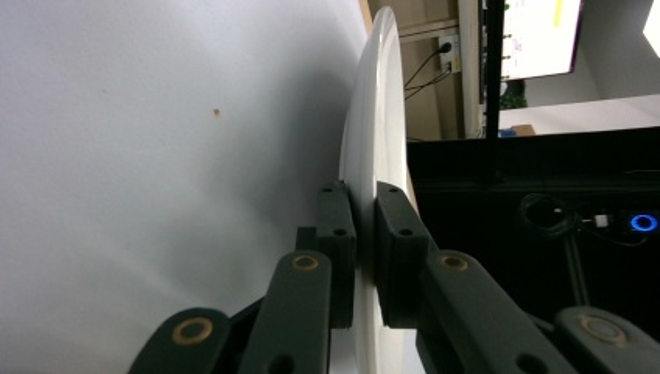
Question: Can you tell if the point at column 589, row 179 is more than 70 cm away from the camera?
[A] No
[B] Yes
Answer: B

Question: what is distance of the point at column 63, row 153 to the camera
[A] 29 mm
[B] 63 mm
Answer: B

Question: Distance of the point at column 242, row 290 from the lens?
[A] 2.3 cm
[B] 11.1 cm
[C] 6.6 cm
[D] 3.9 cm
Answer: B

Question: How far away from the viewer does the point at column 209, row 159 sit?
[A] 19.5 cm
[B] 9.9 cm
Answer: B

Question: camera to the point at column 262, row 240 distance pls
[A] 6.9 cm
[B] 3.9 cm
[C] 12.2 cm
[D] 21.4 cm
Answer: C

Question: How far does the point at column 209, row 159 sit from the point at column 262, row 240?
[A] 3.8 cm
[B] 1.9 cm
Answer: A

